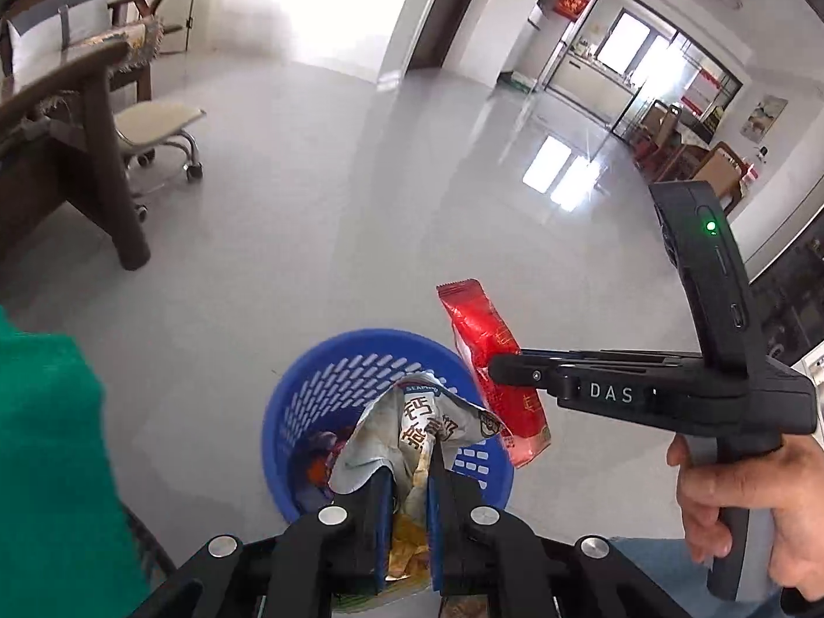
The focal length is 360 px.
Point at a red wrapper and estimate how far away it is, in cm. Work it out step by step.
Position in the image: (479, 335)
Edge pixels: (455, 282), (539, 454)
Size in the image = √((539 - 455)² + (454 - 282)²) = 191 px
Actual size ≈ 13.0 cm
Distance from the camera = focal length × actual size / size in the image = 360 × 13.0 / 191 = 24.5 cm
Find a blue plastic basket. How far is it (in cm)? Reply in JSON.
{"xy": [319, 393], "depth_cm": 39.3}
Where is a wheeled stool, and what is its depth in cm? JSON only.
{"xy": [161, 125], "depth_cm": 52.8}
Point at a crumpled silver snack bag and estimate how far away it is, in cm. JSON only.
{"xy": [412, 434], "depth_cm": 11.0}
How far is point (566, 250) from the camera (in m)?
1.14
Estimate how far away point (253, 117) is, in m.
1.00
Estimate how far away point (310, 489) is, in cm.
43.7
